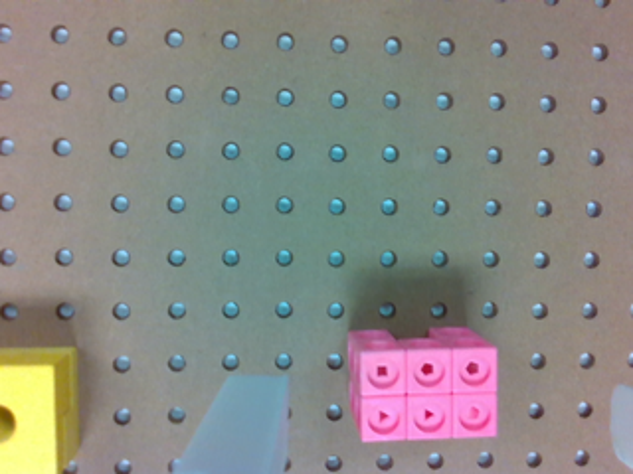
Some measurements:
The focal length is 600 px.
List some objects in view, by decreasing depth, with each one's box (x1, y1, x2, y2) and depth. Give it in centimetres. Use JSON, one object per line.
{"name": "pink toy block", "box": [348, 330, 396, 373], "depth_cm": 28.6}
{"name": "pink toy block", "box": [453, 393, 497, 438], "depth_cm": 26.6}
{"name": "pink toy block", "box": [407, 395, 453, 440], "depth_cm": 26.2}
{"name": "pink toy block", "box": [449, 338, 498, 393], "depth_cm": 26.2}
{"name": "pink toy block", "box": [356, 395, 407, 442], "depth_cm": 26.0}
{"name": "pink toy block", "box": [400, 338, 453, 395], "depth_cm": 25.9}
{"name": "pink toy block", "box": [350, 340, 406, 397], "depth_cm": 25.8}
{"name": "yellow block", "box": [0, 348, 79, 474], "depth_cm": 25.5}

